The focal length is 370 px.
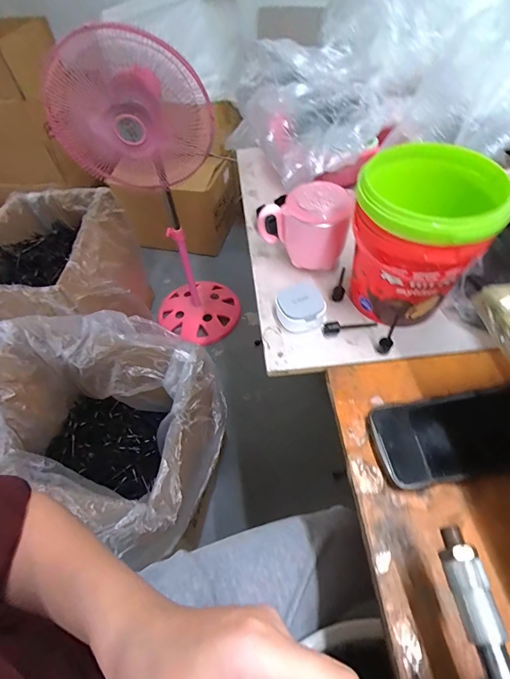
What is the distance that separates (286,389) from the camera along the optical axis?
1.187m

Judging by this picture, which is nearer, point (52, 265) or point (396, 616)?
point (396, 616)

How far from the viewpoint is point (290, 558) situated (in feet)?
1.452

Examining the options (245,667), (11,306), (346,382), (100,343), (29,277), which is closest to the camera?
(245,667)

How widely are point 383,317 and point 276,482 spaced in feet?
2.979

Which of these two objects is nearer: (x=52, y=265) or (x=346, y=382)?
(x=346, y=382)

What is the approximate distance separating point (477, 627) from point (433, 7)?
645mm

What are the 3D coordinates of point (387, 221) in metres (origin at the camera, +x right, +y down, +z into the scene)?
(0.120, -0.107, 0.340)

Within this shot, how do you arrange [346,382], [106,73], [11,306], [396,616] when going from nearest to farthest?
[396,616], [346,382], [106,73], [11,306]

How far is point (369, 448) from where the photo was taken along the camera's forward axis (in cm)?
35.4

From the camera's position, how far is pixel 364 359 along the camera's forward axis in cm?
41.5

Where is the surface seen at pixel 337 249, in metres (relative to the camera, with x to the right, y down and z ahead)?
(0.103, -0.112, 0.465)

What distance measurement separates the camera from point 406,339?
1.383 ft

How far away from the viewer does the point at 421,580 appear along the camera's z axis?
292 millimetres

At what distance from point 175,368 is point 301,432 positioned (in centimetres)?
61.7

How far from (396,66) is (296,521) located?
63.9 cm

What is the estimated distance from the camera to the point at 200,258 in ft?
5.097

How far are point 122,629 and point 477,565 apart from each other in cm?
21.1

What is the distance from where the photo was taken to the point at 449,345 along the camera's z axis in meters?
0.422

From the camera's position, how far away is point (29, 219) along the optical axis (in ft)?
3.606

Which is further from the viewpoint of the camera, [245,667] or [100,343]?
[100,343]

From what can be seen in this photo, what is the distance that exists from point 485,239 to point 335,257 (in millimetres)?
180

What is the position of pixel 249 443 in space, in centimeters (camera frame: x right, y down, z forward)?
(-1.6, 33.3, 119.1)
